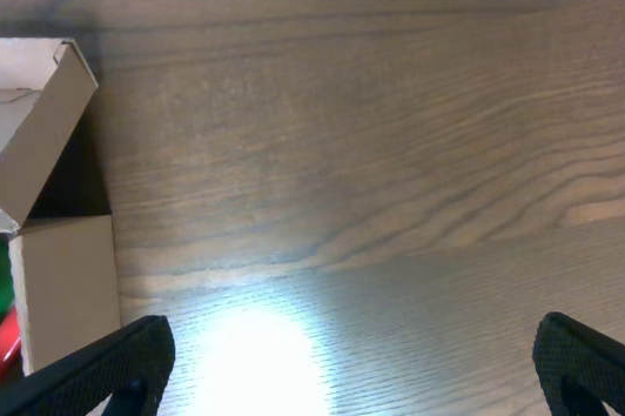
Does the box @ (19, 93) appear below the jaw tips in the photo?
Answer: No
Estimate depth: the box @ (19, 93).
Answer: 303 millimeters
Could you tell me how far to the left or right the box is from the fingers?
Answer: Left: 268 millimeters
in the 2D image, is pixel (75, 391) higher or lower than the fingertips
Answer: Lower
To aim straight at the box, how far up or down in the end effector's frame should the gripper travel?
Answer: Up: 25 millimeters
